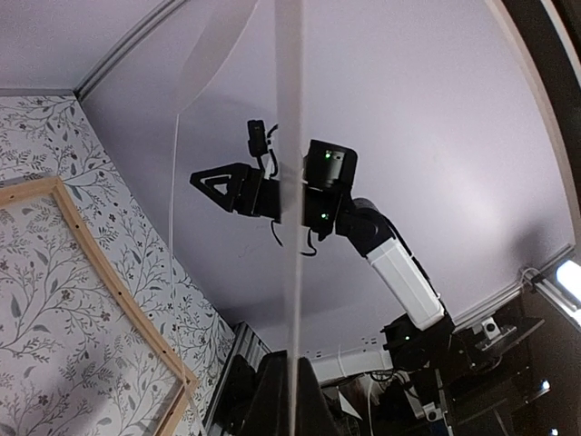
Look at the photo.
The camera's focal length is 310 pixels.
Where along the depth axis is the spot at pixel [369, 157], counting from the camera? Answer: ~63.4 cm
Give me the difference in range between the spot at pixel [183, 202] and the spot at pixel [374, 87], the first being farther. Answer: ~10.1 cm
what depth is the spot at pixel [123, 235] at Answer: ~55.0 cm
